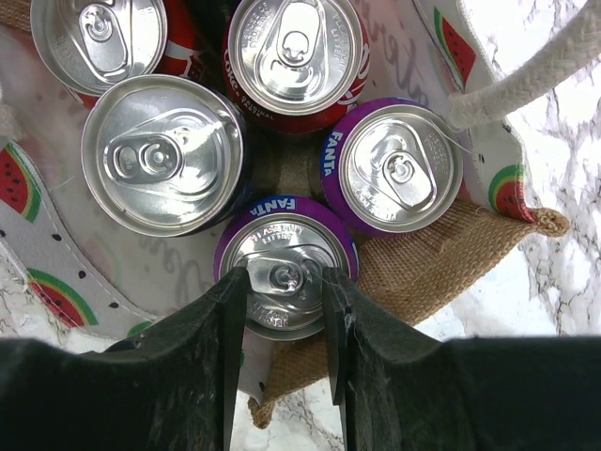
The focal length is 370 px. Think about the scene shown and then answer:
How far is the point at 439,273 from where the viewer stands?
140 mm

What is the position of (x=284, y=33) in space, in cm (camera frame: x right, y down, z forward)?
(-0.7, -7.6, 14.5)

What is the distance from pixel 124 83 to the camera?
11.8cm

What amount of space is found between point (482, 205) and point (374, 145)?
0.166 ft

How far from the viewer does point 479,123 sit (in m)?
0.130

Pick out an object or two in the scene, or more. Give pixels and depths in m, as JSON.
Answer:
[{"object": "purple Fanta can", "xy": [282, 291], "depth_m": 0.149}]

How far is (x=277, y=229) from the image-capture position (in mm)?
149

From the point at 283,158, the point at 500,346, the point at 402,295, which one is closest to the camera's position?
the point at 500,346

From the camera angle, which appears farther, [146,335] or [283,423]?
[283,423]

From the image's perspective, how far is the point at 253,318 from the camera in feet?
0.497

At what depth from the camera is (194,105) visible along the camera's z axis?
0.120 metres

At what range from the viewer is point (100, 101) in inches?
4.66

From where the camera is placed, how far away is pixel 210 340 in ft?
0.267

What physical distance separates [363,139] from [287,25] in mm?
54

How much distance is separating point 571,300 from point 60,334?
1.339ft

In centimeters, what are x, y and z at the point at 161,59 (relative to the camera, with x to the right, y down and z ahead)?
(-5.6, -6.7, 14.6)

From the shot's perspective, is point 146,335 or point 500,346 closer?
point 500,346

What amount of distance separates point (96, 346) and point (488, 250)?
293 millimetres
